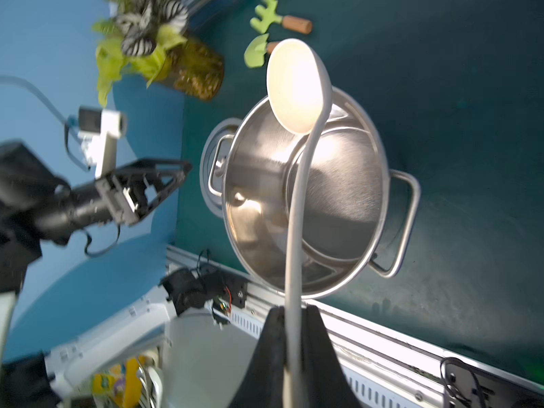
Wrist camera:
Relative to the camera, the spot at pixel column 114, row 286 sits at a depth of 0.767 meters.
From the viewpoint of this photo, the spot at pixel column 54, row 394 is 0.408 meters away.
Ranking the spot at pixel column 154, row 354 and the spot at pixel column 446, row 216 by depth, the farther comes out as the spot at pixel column 154, row 354.
Looking at the spot at pixel column 497, row 76 and the spot at pixel column 387, row 106, the one further back is the spot at pixel column 387, row 106.
The camera is separated from the spot at pixel column 522, row 339 by 0.270 meters.
The estimated distance from the spot at pixel column 114, row 286 to the spot at pixel column 446, row 216 is 0.901 meters.
The actual distance between the spot at pixel column 522, row 339 and the spot at pixel column 387, row 106 is close to 0.350 meters.
